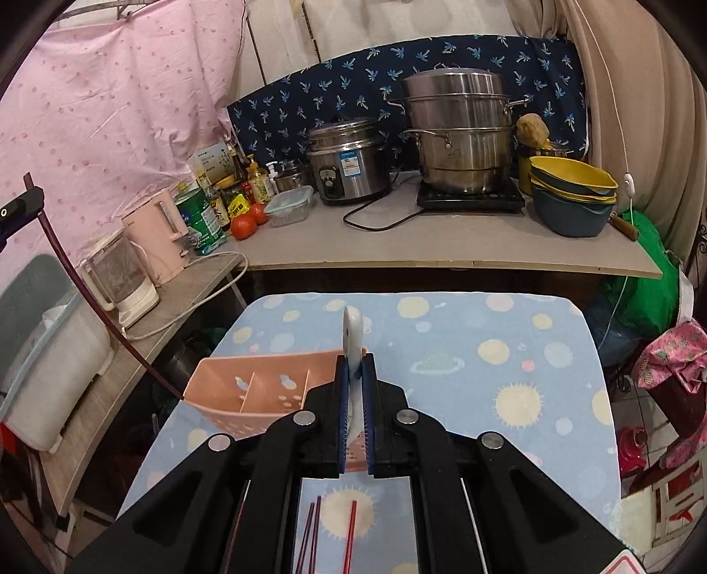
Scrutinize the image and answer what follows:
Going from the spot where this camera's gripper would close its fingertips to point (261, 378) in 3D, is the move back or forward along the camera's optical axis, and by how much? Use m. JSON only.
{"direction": "forward", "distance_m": 0.138}

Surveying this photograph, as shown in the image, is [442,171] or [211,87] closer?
[442,171]

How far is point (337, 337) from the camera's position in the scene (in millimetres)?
450

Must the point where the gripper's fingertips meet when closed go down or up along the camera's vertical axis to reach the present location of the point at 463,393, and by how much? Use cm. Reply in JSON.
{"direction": "down", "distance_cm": 8.7}

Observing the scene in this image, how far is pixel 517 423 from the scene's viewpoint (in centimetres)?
25.9

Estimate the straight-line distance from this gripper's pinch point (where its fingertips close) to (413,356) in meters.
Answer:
0.271

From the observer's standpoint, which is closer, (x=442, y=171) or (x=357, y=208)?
(x=442, y=171)

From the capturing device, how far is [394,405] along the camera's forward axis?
0.087m

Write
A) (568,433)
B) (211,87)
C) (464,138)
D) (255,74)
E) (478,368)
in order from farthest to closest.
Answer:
(255,74) > (211,87) > (464,138) > (478,368) > (568,433)

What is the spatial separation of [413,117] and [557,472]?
2.434 feet

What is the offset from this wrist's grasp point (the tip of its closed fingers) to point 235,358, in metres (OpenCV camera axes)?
(-0.123, 0.026, 0.127)

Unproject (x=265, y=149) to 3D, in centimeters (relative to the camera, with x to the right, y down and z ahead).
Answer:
(-40.9, -67.3, 107.3)

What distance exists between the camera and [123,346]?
1.523 feet

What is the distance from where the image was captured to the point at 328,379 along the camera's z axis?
25.6cm

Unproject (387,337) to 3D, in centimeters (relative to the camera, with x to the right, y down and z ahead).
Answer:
(5.0, 6.4, 42.3)

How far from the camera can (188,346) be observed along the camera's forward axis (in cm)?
64.7

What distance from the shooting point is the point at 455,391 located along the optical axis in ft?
1.052

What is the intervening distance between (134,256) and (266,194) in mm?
570

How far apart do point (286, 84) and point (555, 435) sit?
1276mm

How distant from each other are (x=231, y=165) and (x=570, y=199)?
125.5 centimetres

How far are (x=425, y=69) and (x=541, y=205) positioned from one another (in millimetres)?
622

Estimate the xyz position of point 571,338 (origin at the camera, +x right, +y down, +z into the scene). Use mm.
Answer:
(333, 65, 321)

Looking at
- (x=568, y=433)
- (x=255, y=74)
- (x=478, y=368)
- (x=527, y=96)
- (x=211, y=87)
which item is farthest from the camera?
(x=255, y=74)

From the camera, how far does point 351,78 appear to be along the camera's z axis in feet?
2.479

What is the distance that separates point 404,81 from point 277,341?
26.49 inches

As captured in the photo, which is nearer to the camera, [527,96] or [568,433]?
[568,433]

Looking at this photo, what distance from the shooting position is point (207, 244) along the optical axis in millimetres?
794
